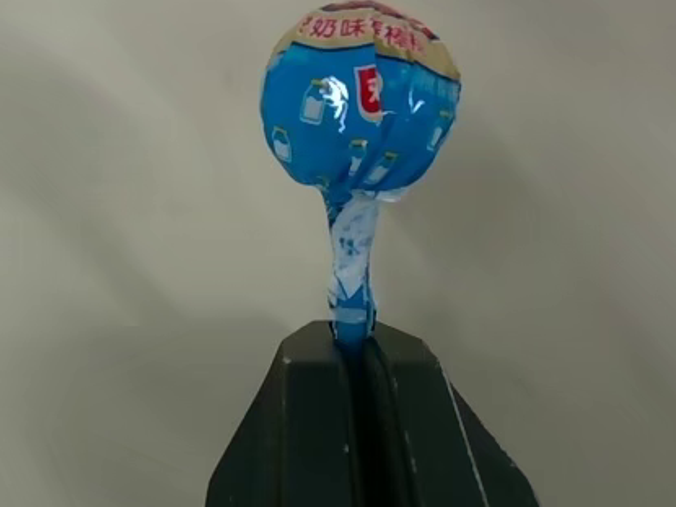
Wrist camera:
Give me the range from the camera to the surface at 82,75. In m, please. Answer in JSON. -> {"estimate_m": 0.125}
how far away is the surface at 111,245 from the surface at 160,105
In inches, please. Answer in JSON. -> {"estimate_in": 1.2}
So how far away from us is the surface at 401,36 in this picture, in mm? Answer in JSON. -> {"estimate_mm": 89}
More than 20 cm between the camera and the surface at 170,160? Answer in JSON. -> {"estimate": false}
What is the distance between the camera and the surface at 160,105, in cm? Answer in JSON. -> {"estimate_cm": 12.7}
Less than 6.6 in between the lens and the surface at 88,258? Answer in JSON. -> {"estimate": true}
